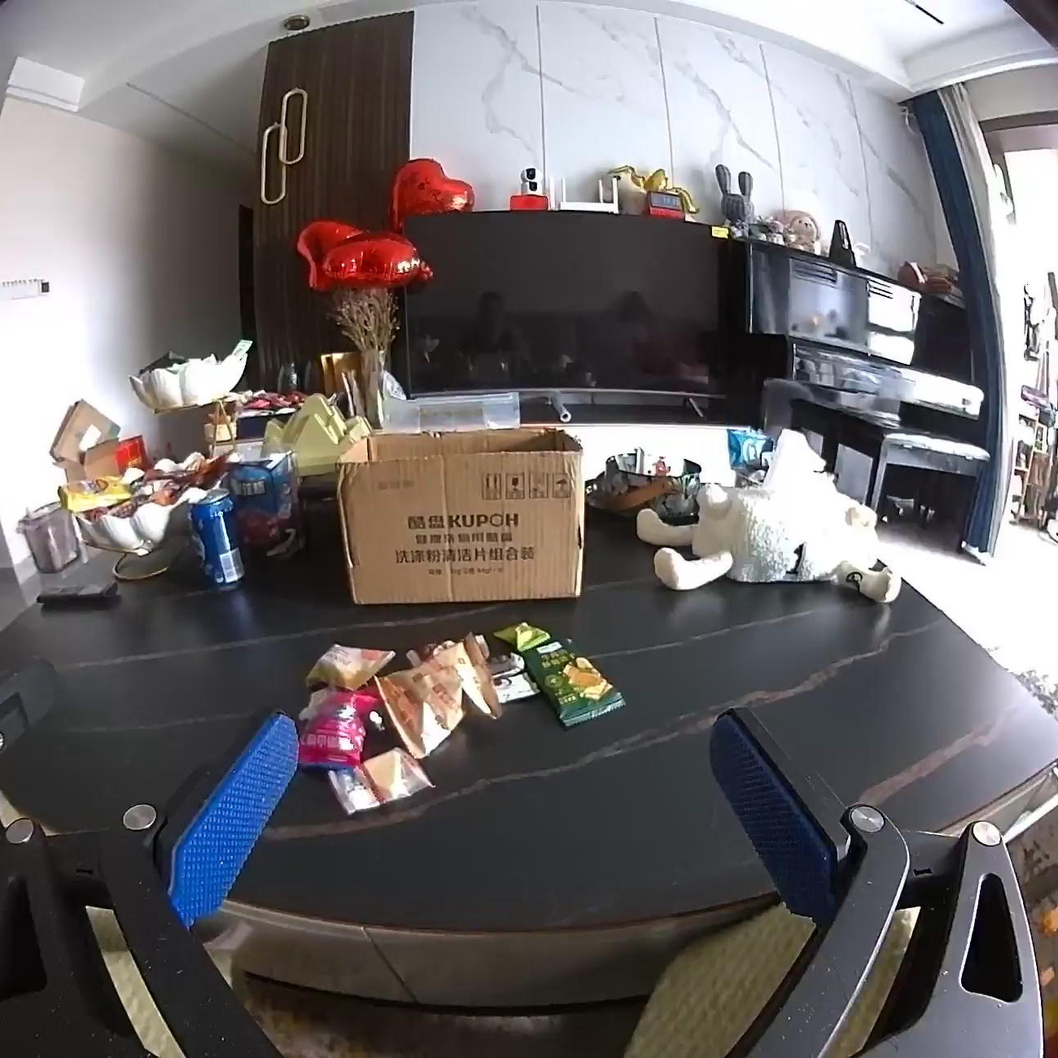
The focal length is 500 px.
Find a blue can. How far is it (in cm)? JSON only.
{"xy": [216, 542], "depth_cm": 50.9}
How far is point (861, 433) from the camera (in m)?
1.467
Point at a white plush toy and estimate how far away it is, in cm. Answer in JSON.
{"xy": [773, 538], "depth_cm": 49.5}
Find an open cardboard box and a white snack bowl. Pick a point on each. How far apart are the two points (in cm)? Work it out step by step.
Open cardboard box: at (463, 521), depth ≈ 46.0 cm
White snack bowl: at (130, 521), depth ≈ 48.2 cm
Gap in the image plane ≈ 41.4 cm
Depth gap = 48.2 - 46.0 = 2.2 cm
Distance = √(gap in the image plane² + depth gap²) = √(41.4² + 2.2²) = 41.5 cm
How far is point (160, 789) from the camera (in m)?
0.266
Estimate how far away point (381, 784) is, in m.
0.287
